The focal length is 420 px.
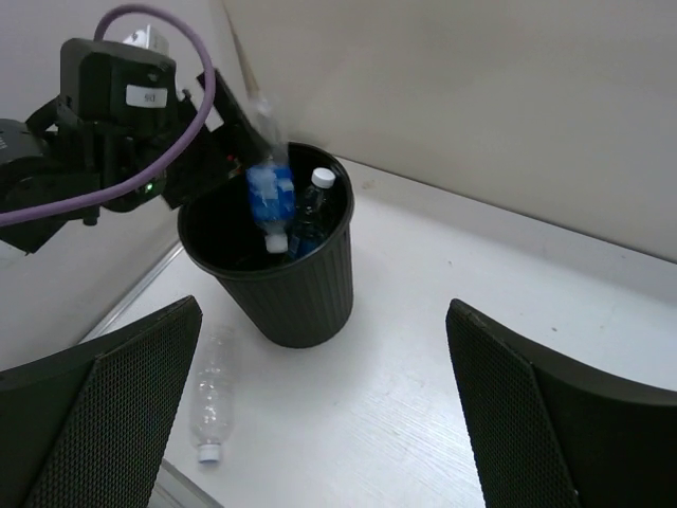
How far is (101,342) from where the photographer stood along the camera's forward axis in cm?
10.1

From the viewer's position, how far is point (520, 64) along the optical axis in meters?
0.575

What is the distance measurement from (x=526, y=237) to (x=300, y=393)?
49.8 centimetres

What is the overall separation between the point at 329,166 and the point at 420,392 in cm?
36.7

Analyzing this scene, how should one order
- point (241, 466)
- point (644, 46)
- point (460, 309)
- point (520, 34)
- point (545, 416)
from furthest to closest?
point (241, 466) → point (520, 34) → point (644, 46) → point (460, 309) → point (545, 416)

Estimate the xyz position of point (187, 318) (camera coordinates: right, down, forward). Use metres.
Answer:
(-0.051, 0.019, 0.140)

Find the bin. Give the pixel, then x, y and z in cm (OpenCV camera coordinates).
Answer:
(296, 291), at (-5.4, 4.0, 53.5)

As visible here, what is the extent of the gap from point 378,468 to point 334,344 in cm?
20.4

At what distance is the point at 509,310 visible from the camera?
2.284 ft

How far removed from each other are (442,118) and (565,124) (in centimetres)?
19.7

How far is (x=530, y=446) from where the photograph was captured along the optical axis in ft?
0.276

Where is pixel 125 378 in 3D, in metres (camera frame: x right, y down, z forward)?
(-0.051, 0.028, 0.099)

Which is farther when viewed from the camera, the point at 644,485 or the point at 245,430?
the point at 245,430

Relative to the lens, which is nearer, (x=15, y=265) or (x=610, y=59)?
(x=610, y=59)

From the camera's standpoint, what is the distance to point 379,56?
68.9 cm

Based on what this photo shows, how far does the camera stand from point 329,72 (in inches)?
30.47

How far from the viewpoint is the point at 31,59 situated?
1.863 feet

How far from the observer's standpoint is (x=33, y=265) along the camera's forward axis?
691 millimetres

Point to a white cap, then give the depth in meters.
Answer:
(324, 178), 0.568 meters
